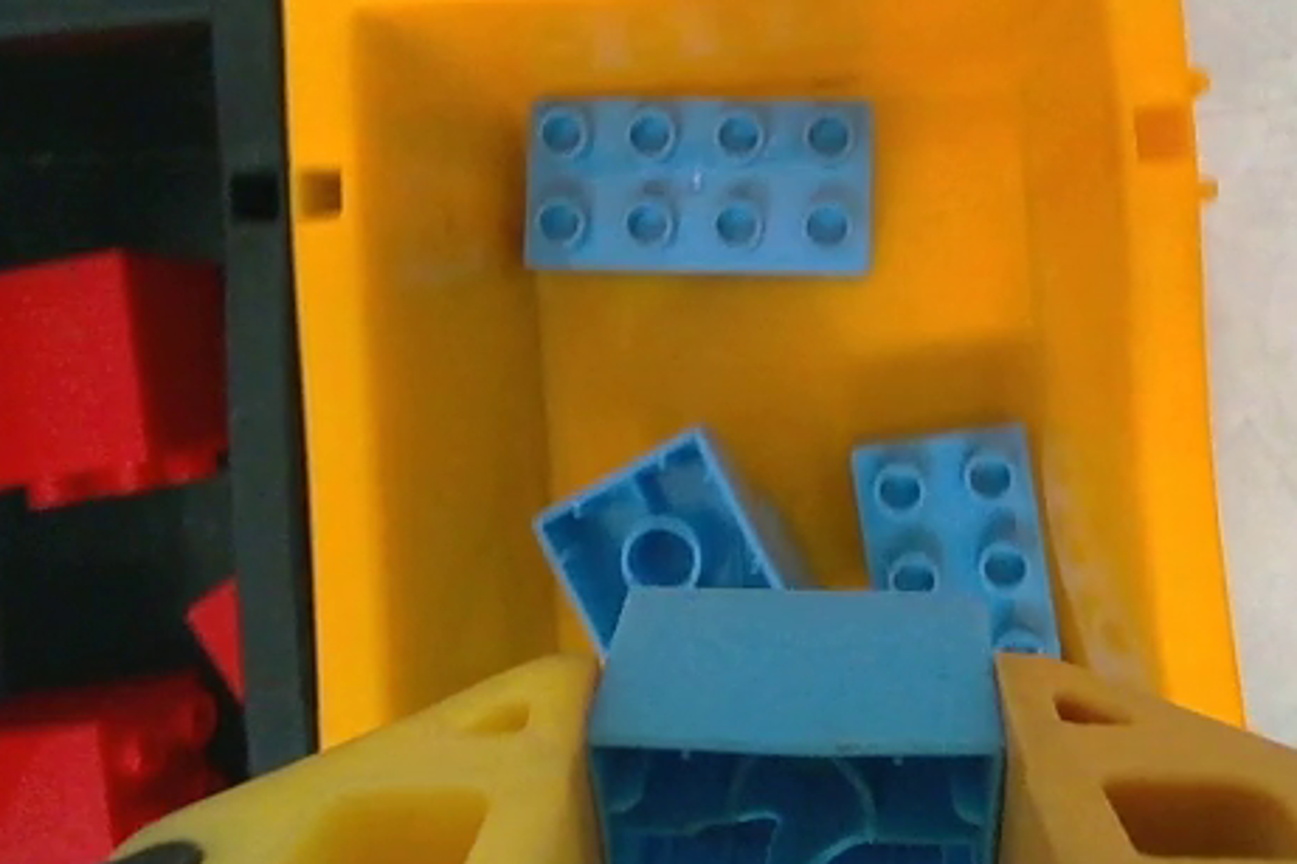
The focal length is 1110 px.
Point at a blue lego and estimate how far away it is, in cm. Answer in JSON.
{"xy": [794, 741], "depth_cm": 7.5}
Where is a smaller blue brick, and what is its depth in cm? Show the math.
Location: (949, 507)
Opposite edges: (868, 562), (1041, 537)
Size in the image = √((1041 - 868)² + (562 - 537)²) = 175 px
Actual size ≈ 3.1 cm
Distance = focal length × actual size / size in the image = 1110 × 3.1 / 175 = 19.7 cm
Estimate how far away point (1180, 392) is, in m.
0.141
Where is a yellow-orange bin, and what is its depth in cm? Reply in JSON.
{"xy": [1005, 23], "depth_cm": 17.3}
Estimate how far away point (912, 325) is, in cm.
21.7
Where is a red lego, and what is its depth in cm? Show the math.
Location: (99, 358)
Opposite edges: (86, 257), (117, 494)
Size in the image = √((117 - 86)² + (494 - 257)²) = 239 px
Actual size ≈ 4.4 cm
Distance = focal length × actual size / size in the image = 1110 × 4.4 / 239 = 20.4 cm
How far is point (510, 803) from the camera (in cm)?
6.8
